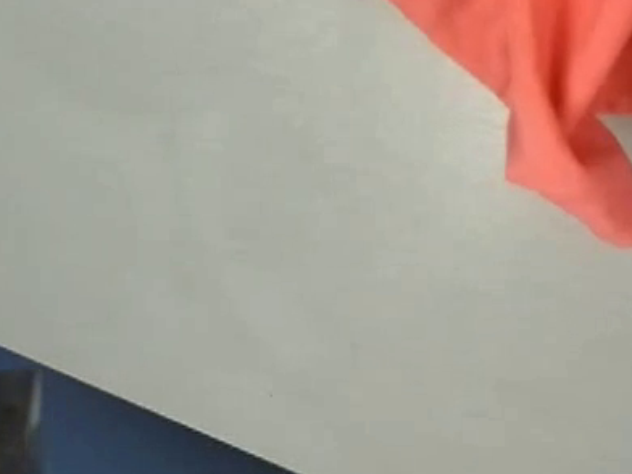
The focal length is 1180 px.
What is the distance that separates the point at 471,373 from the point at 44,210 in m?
0.220

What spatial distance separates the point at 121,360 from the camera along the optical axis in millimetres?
614

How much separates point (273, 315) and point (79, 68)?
0.139m

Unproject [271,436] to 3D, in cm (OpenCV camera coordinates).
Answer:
(-2.3, 9.9, 58.7)

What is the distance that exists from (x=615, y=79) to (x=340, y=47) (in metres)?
0.110

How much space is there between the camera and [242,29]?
1.465 feet

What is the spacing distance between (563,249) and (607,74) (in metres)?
0.119

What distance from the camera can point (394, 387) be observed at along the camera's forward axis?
522mm

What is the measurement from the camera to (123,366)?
61.7cm

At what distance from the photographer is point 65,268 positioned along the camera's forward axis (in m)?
0.590

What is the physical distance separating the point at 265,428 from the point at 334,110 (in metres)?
0.200

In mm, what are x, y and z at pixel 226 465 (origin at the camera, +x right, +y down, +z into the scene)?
(-62, 155, 801)

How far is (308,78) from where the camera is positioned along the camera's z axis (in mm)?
445

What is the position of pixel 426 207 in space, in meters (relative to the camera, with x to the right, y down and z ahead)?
(0.040, -0.011, 0.455)

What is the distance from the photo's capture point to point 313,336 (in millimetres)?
528

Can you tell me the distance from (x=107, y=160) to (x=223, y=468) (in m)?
0.335

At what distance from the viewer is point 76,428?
816mm

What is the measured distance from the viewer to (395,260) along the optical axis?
479 millimetres
